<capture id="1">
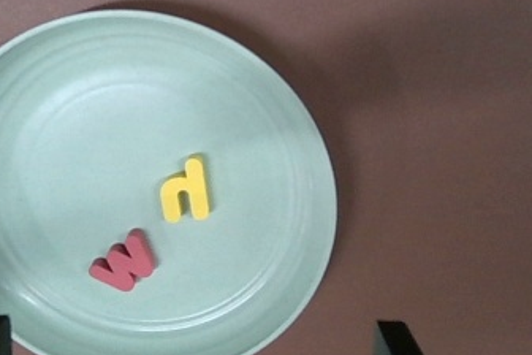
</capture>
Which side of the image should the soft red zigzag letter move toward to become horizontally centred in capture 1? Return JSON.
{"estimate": "right"}

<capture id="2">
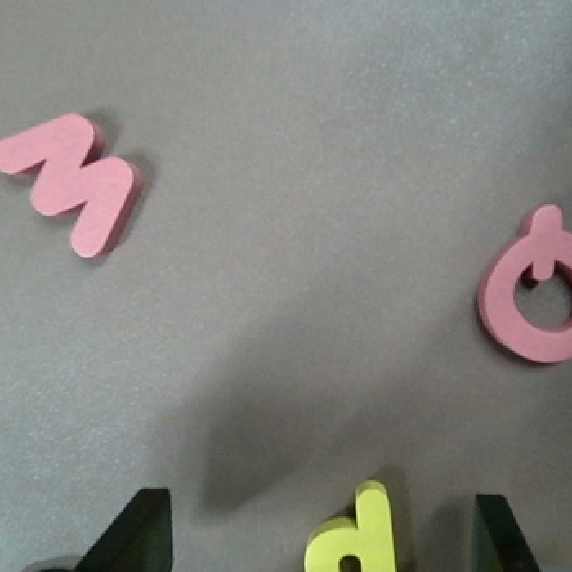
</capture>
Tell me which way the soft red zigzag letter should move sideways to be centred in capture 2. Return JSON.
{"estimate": "right"}

